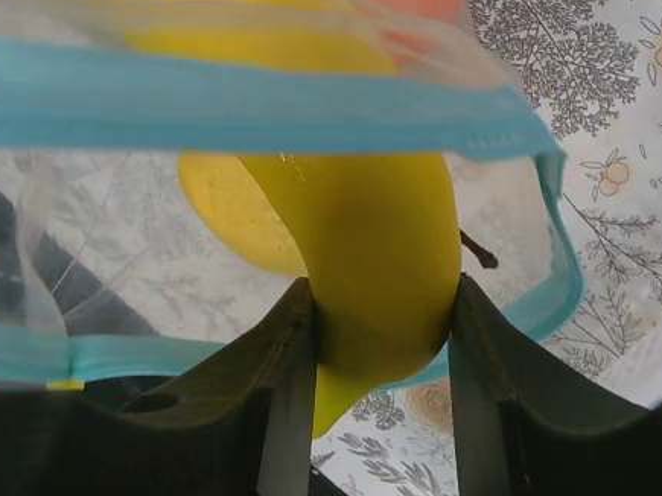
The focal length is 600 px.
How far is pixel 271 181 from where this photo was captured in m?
0.11

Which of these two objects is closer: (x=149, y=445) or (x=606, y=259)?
(x=149, y=445)

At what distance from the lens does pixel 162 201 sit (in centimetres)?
35.7

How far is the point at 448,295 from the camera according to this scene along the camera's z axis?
128 mm

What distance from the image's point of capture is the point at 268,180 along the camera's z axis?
0.12 meters

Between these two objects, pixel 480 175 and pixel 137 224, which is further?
pixel 137 224

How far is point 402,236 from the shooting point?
0.375 ft

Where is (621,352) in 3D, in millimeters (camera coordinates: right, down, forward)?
(145, 52, 288)

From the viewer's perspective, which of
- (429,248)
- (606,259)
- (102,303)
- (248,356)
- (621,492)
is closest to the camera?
(621,492)

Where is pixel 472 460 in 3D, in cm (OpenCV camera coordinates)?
(2.5, 3.8, 10.6)

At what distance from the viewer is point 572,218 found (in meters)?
0.27

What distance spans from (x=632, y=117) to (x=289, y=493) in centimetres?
21.6

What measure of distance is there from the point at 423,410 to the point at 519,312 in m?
0.09

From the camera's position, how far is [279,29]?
102 millimetres

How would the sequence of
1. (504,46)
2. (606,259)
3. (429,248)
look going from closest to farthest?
(429,248) → (504,46) → (606,259)

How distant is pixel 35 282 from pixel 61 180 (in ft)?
0.28

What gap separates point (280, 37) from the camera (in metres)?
0.10

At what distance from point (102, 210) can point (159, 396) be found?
0.32 meters

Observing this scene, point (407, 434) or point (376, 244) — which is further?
point (407, 434)

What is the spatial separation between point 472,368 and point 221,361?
4.2cm

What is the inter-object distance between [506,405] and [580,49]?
21.0cm

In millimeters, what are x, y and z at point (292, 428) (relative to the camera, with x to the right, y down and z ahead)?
(-6, 30, 103)

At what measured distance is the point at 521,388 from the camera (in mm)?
78
